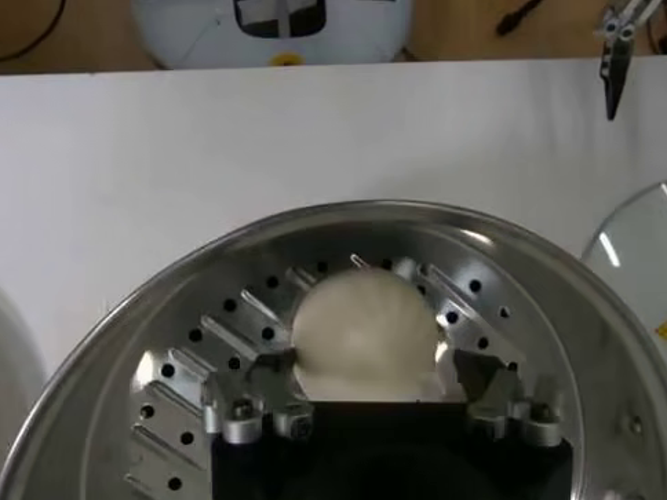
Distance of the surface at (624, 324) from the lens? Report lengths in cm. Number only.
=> 18
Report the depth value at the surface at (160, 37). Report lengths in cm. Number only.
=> 86
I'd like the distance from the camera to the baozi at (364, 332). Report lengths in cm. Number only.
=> 23
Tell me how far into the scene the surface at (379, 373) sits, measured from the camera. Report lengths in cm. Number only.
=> 22
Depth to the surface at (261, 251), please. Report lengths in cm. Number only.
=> 23
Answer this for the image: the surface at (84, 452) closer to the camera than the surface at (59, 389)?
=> no
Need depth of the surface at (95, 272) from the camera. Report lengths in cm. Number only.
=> 36
